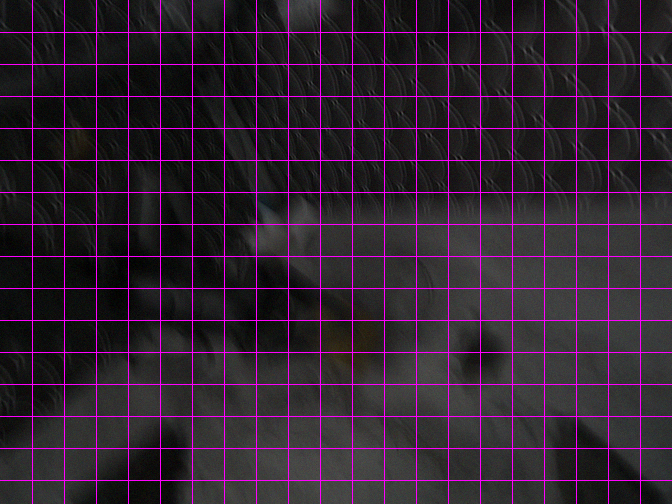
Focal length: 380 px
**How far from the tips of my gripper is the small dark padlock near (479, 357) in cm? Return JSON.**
{"estimate_cm": 26.8}

